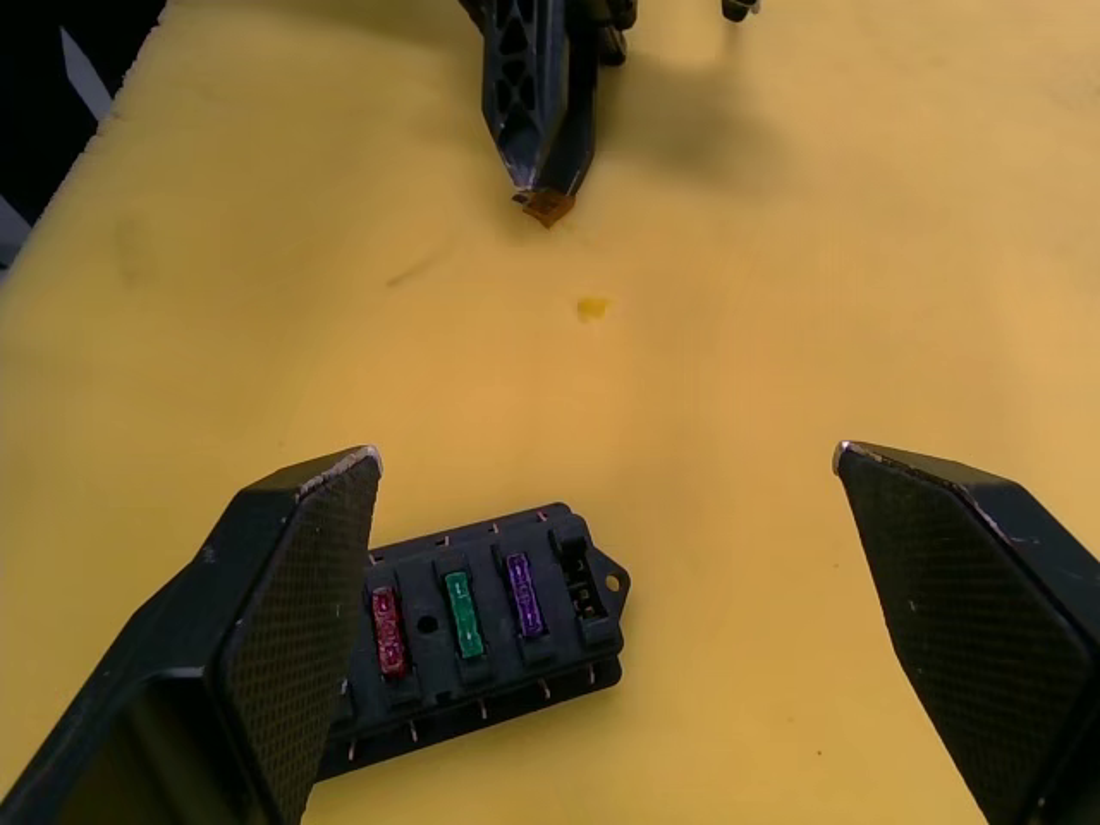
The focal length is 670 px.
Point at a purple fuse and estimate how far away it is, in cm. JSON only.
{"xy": [518, 562], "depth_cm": 16.1}
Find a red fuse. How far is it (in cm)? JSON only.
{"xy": [384, 600], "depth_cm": 15.3}
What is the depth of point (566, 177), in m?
0.238
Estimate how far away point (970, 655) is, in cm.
7.2
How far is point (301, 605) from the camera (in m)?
0.072
